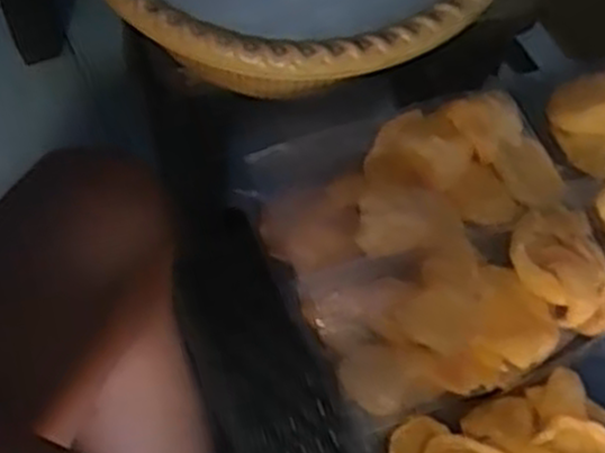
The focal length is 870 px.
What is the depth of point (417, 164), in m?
0.49
